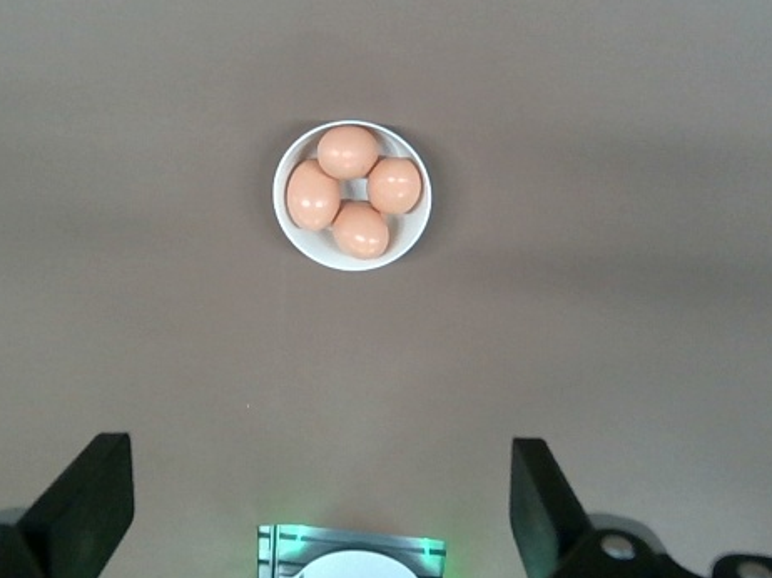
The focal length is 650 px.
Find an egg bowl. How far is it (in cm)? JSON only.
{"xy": [316, 246], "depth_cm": 51.2}
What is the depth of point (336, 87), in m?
0.50
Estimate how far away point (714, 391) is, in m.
0.58
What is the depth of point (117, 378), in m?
0.61
